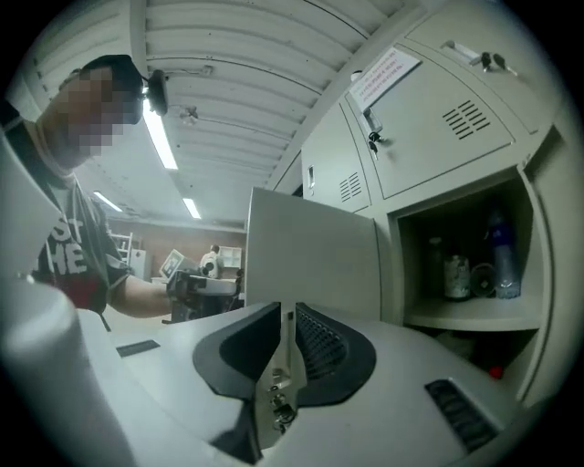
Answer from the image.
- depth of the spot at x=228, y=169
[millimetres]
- From where the picture was taken, the spot at x=228, y=169 is about 2180 millimetres away.
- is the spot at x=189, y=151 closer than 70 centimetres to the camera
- no
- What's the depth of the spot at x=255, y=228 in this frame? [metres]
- The camera is separated from the spot at x=255, y=228 by 0.145 metres.
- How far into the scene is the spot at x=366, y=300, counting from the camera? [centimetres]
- The z-distance from the camera to the spot at x=366, y=300 is 20.1 centimetres.
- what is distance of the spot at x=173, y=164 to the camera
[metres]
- The camera sees the spot at x=173, y=164 at a depth of 1.408 metres.
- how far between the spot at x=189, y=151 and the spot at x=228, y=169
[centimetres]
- A straight line from the spot at x=189, y=151 to the spot at x=228, y=169 would be 71.5 centimetres long.
